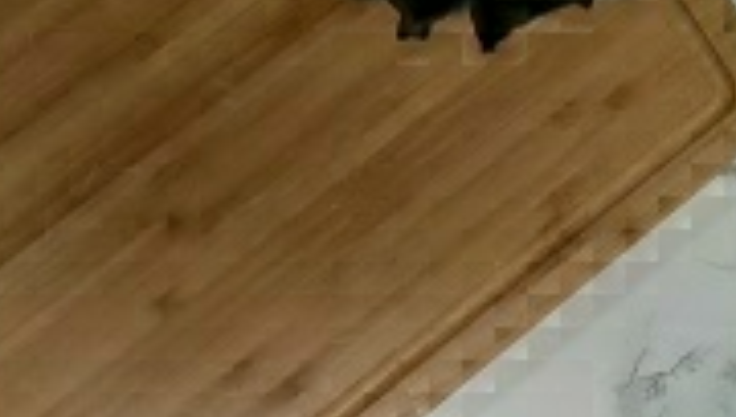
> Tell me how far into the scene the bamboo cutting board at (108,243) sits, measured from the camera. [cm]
The bamboo cutting board at (108,243) appears at a camera distance of 44 cm.
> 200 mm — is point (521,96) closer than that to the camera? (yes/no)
No
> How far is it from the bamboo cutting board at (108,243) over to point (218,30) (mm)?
Between the bamboo cutting board at (108,243) and point (218,30), the distance is 89 mm.
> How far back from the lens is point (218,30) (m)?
From the viewpoint of this photo, point (218,30) is 0.47 m away.
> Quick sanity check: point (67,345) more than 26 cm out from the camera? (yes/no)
Yes
